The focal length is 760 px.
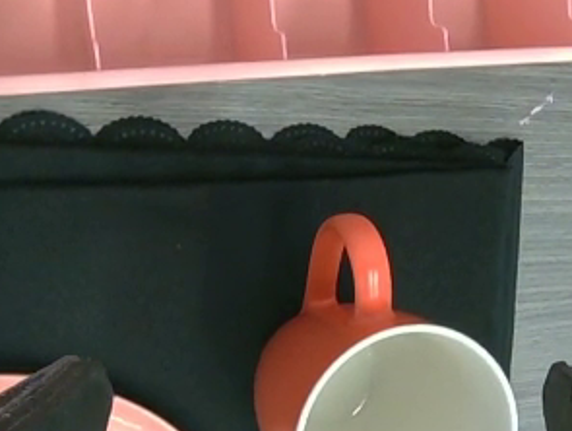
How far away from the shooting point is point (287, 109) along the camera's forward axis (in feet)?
1.114

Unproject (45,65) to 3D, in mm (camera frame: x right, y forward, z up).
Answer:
(-94, 311, 58)

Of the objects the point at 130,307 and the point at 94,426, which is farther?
the point at 130,307

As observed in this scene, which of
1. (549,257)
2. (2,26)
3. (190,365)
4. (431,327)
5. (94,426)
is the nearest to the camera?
(94,426)

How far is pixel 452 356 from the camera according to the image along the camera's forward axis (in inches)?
10.47

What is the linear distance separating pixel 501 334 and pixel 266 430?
0.143m

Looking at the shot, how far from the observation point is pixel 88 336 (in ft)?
1.037

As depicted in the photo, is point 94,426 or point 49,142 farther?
point 49,142

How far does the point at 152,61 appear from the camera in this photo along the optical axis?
12.60 inches

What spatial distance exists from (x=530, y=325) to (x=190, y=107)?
19.9 centimetres

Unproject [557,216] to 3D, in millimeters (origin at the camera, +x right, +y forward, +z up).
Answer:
(138, 379, 0)

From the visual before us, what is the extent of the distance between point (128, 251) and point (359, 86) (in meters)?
0.125

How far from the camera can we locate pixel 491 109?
1.196 feet

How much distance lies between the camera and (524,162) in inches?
14.63

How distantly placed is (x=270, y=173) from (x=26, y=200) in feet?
0.324

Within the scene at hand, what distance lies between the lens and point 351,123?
0.347 metres

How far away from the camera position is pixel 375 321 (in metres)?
0.252

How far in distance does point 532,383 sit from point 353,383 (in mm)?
108

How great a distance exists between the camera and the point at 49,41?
1.019 ft

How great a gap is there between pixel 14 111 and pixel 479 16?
207 mm

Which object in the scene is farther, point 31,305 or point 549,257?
point 549,257

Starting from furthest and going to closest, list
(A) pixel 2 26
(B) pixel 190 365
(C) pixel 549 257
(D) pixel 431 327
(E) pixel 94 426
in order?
(C) pixel 549 257 → (B) pixel 190 365 → (A) pixel 2 26 → (D) pixel 431 327 → (E) pixel 94 426

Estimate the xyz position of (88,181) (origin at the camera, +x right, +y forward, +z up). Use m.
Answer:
(-0.079, 0.313, 0.013)
